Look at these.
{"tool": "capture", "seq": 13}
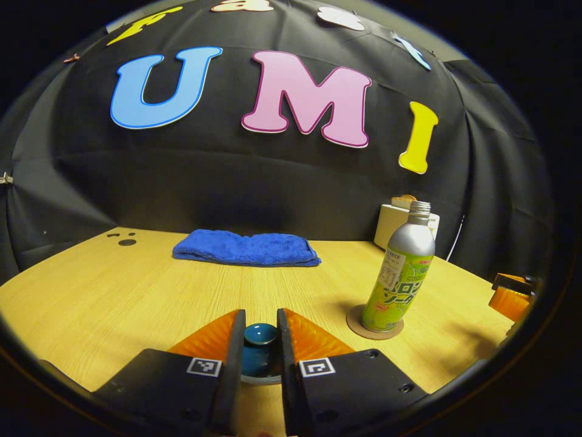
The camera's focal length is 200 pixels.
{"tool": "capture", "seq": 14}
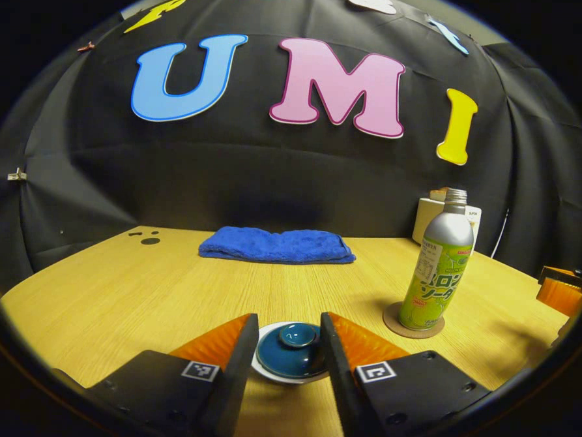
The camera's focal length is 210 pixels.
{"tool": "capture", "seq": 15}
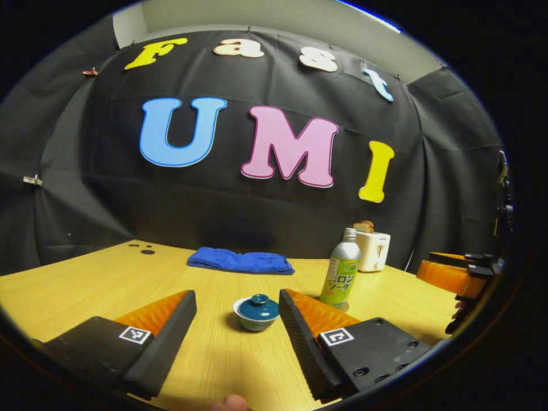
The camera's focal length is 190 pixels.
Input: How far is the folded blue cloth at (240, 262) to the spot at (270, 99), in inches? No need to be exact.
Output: Roughly 29 in.
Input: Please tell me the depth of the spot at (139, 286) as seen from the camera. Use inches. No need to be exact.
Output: Roughly 11 in.
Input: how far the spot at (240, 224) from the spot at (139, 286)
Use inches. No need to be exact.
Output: Roughly 18 in.
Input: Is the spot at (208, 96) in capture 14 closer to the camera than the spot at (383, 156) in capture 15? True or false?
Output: True.
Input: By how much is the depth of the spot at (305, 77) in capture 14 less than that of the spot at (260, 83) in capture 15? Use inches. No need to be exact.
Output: 8 in.
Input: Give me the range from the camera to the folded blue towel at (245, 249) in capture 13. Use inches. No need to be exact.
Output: Roughly 18 in.
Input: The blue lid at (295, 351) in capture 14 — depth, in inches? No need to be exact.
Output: Roughly 5 in.
